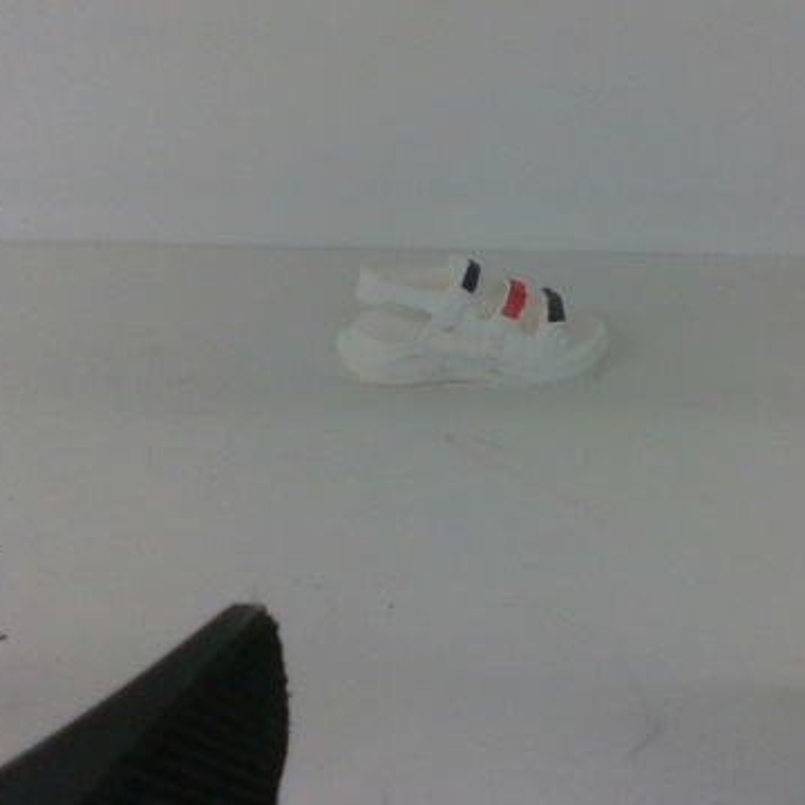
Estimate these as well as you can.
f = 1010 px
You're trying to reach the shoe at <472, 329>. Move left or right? Pretty sure it's left.
